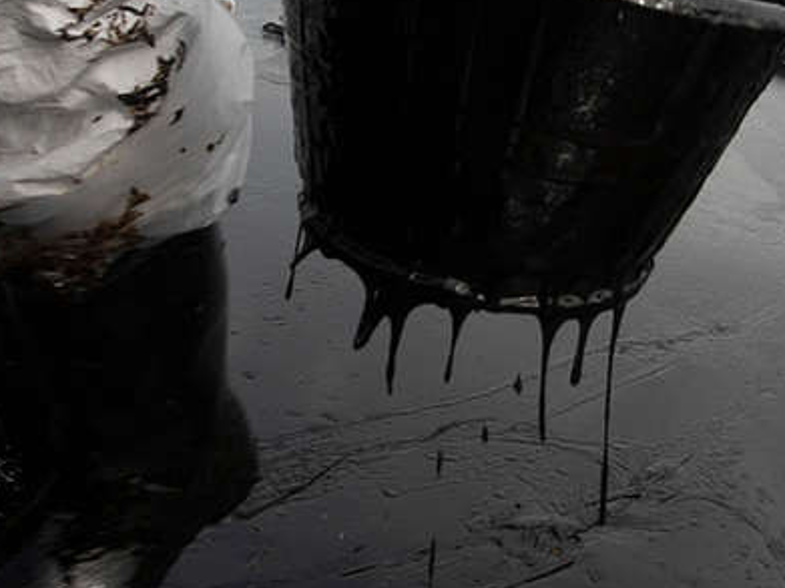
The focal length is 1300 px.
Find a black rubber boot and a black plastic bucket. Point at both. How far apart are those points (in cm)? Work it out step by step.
Black rubber boot: pixel (115, 462), depth: about 80.4 cm
Black plastic bucket: pixel (510, 83), depth: about 68.8 cm
Gap in the image plane: about 33.7 cm
Depth gap = 80.4 - 68.8 = 11.6 cm
Total distance = sqrt(gap in the image plane^2 + depth gap^2) = sqrt(33.7^2 + 11.6^2) = 35.6 cm
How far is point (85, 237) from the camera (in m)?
0.737
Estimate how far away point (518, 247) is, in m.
0.744
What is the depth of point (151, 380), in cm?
80.7
